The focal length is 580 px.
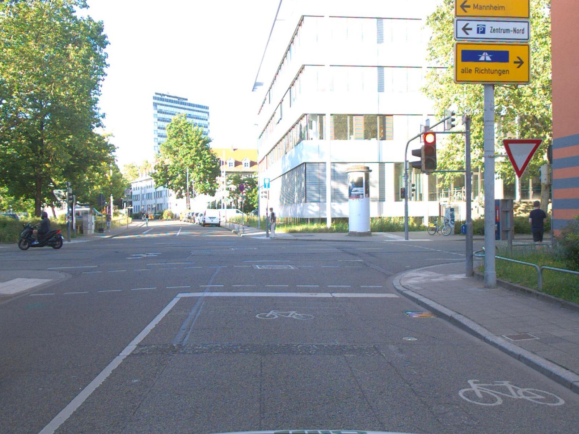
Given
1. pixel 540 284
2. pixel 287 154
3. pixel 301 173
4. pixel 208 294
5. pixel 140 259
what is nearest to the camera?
pixel 540 284

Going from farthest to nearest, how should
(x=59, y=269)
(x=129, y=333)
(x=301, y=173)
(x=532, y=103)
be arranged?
1. (x=301, y=173)
2. (x=532, y=103)
3. (x=59, y=269)
4. (x=129, y=333)

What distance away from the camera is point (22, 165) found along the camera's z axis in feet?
160

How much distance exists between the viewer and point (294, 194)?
2127 inches

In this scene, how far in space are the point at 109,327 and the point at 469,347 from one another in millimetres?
4868

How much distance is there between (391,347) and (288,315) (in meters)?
2.30

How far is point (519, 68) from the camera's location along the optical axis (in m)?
11.2

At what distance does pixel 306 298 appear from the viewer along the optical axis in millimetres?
10816

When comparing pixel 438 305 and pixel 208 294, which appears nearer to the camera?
pixel 438 305

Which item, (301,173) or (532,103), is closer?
(532,103)

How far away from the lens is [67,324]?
869cm

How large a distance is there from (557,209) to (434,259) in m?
3.91

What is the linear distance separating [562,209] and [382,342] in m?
12.0

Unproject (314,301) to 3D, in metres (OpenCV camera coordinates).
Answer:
(0.44, 1.44, 10.45)

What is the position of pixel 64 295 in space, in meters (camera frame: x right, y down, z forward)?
(-4.64, 1.55, 12.07)

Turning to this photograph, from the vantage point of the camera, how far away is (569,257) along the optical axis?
11.6 metres

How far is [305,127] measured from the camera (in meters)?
47.1

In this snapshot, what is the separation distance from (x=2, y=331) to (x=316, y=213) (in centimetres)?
4204

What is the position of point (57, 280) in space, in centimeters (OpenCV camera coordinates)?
(-590, 154, 1490)

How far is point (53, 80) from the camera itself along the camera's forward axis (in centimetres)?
3220

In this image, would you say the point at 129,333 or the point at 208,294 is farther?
the point at 208,294

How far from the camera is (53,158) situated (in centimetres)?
3872

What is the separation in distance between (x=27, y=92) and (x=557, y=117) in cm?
2481
